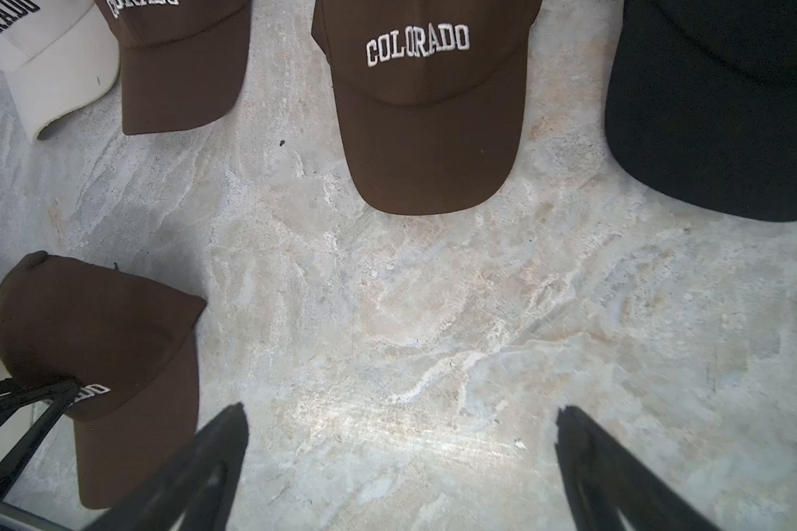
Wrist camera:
Q1. Please give the three-axis offset from the jaws to the black cap at pixel (750, 97). Reply in plain English.
A1. The fingertips need to go 0.221 m to the right, 0.068 m up and 0.167 m forward.

